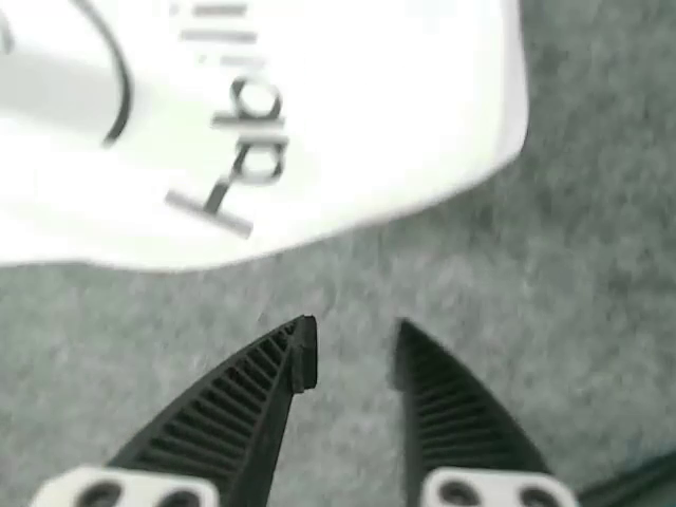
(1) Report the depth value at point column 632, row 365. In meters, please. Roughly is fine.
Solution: 0.17 m from the camera.
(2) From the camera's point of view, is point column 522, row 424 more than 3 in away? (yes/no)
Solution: yes
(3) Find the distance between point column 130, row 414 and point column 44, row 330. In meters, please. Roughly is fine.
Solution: They're about 0.05 m apart.
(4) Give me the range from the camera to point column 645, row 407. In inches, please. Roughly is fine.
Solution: 7 in or so.
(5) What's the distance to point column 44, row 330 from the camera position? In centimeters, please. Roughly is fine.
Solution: Somewhere near 17 cm.
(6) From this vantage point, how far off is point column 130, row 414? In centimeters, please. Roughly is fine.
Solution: It's about 19 cm away.
